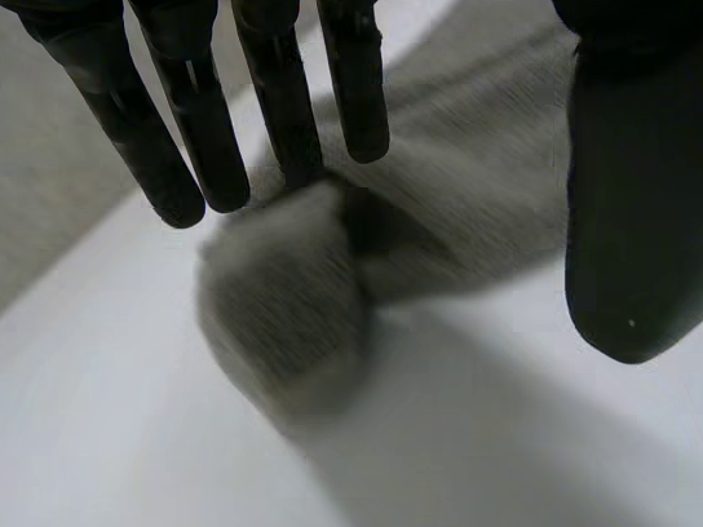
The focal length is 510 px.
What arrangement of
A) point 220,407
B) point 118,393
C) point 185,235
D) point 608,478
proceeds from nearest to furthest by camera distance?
point 608,478 < point 220,407 < point 118,393 < point 185,235

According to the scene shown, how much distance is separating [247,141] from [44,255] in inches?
11.54

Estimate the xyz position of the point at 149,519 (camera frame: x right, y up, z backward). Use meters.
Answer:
(-0.113, -0.143, -0.277)

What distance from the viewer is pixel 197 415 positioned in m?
0.316

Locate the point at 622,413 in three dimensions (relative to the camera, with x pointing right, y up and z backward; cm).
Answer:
(11.0, -6.1, -20.4)

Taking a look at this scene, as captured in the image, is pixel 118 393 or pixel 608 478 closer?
pixel 608 478

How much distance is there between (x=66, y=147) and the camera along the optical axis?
59.2 centimetres

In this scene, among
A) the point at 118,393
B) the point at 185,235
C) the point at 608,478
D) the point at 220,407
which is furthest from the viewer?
the point at 185,235

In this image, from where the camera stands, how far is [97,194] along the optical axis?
624 mm

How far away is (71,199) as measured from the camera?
61.1 centimetres

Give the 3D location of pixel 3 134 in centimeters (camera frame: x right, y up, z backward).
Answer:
(-38.5, 14.2, -55.6)

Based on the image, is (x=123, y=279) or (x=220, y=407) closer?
(x=220, y=407)

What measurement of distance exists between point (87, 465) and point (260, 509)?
0.161m

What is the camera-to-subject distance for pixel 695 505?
0.576 ft

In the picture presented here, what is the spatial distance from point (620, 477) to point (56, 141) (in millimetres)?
635

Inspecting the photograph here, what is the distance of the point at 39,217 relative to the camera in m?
0.599

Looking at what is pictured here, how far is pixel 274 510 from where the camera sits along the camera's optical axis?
0.242 m

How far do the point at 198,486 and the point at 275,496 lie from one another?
0.056m

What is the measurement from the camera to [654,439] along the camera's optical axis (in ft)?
0.634

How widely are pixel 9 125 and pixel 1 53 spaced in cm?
7.4

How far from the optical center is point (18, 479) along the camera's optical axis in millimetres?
362

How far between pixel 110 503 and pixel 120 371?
115 millimetres

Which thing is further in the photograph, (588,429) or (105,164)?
(105,164)
